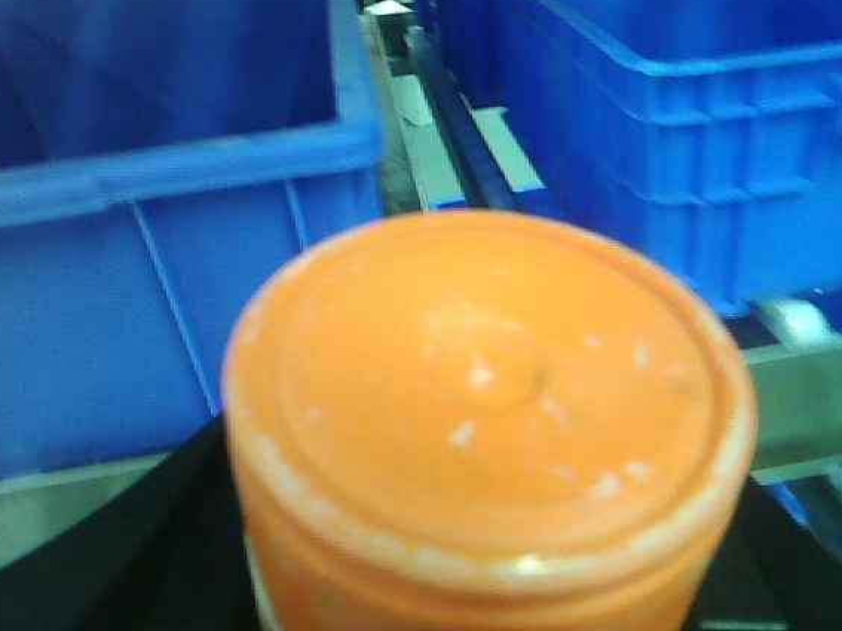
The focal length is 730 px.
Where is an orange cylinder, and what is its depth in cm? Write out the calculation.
Location: (492, 416)
Endpoints: (226, 420), (755, 420)
Size in pixels = 755 - 226 = 529 px
True size ≈ 5.6 cm
Depth = focal length * true size / size in pixels = 730 * 5.6 / 529 = 7.7 cm
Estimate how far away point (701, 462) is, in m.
0.073
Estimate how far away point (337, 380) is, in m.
0.080
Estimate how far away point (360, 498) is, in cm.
6.9
